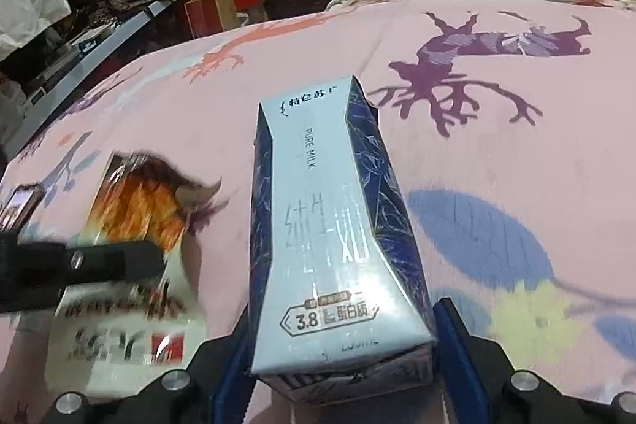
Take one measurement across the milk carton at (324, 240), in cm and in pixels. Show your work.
Real span ≈ 4.8 cm
Opposite edges: (251, 241), (415, 240)
Span in the image = √((415 - 251)² + (241 - 240)²) = 164 px
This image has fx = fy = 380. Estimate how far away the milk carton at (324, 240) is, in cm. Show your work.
Distance = focal length × real span / span in the image = 380 × 4.8 / 164 = 11.1 cm
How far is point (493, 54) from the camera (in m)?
0.26
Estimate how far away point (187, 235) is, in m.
0.20
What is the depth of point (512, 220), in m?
0.15
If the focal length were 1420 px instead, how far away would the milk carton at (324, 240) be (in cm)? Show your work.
Distance = focal length × real span / span in the image = 1420 × 4.8 / 164 = 41.6 cm
